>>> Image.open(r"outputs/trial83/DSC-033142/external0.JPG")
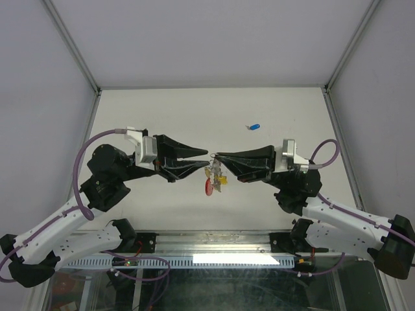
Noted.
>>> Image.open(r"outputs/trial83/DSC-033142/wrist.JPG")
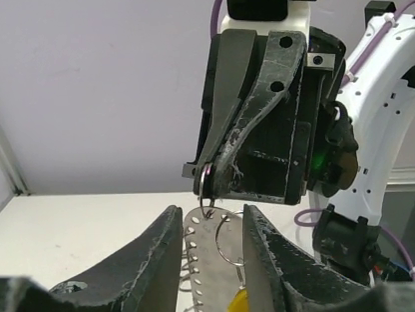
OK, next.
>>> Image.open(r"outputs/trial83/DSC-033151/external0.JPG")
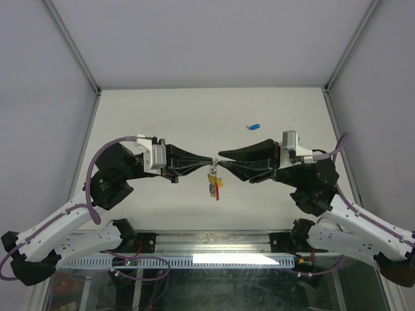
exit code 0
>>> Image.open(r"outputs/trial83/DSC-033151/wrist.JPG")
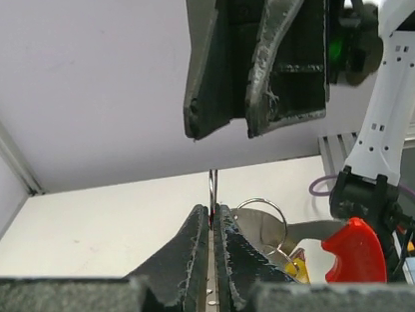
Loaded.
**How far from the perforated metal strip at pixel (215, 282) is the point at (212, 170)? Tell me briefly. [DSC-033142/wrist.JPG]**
My estimate is 5.6 centimeters.

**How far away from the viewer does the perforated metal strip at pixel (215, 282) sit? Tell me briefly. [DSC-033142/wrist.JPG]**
I'd estimate 18.1 centimeters.

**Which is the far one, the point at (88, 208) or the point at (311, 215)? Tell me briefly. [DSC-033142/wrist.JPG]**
It would be the point at (88, 208).

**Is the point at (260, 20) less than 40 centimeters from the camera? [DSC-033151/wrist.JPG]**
Yes

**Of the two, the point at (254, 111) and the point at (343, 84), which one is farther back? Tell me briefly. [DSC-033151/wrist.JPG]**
The point at (343, 84) is the farther one.

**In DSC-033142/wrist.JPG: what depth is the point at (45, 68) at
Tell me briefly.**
Its depth is about 81.9 centimeters.

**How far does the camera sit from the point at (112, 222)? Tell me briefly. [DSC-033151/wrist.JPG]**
It's 80.2 centimeters away.

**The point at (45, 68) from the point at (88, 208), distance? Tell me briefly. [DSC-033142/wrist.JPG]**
Looks like 31.2 centimeters.

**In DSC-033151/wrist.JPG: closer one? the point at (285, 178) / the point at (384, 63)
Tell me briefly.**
The point at (384, 63).

